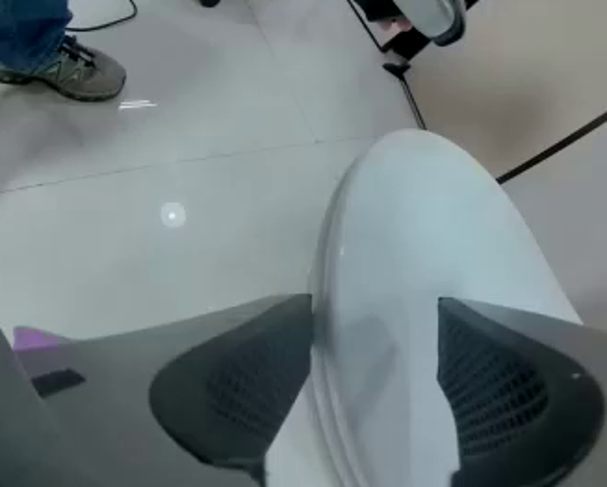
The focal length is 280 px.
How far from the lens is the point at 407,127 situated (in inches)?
45.27

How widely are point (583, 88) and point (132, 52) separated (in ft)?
4.523

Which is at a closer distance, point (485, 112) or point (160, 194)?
point (160, 194)

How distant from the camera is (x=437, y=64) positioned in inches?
43.81

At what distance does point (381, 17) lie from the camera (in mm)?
180

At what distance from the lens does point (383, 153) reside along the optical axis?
0.542 ft

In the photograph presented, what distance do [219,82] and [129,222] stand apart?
41.1 centimetres

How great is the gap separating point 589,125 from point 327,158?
0.912m

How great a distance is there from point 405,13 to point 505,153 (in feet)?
3.423

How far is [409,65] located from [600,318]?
149.1 cm

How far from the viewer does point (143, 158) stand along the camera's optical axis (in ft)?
1.579

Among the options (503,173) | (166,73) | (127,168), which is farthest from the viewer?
(503,173)

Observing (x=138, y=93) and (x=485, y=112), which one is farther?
(x=485, y=112)

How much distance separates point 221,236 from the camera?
20.88 inches

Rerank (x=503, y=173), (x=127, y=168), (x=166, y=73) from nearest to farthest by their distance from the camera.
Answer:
1. (x=127, y=168)
2. (x=166, y=73)
3. (x=503, y=173)

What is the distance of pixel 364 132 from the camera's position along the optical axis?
0.920m

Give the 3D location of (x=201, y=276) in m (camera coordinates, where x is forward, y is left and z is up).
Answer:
(0.490, 0.170, -0.058)

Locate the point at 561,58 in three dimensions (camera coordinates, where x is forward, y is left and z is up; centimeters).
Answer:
(59.6, -94.9, 64.0)

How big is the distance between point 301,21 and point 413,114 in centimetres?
71.9

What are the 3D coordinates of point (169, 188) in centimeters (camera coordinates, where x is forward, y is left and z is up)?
(49.7, 24.2, 8.7)

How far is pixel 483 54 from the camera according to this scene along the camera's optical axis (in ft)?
2.894

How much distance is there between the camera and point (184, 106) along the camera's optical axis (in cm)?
55.9

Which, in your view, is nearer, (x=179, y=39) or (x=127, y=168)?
(x=127, y=168)
